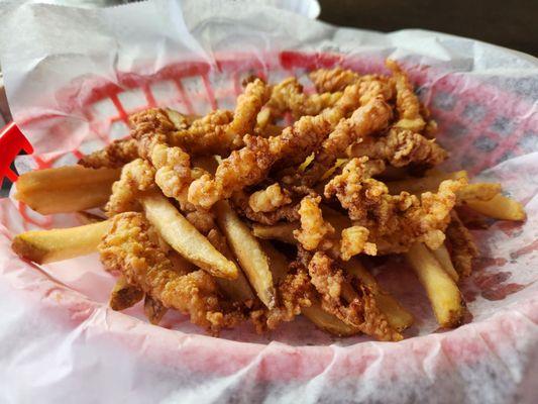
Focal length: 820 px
The distance from the camera to the fried clam strip @ (270, 154) is 30.2cm.
In the real world, the longest dimension of the fried food @ (263, 198) is about 19.1cm.
The real-world width of the fried clam strip @ (270, 154) is close to 1.4cm.
The french fry @ (247, 253) is at a depth of 30.1cm.
The depth at the fried food @ (263, 198) is 29.7cm.
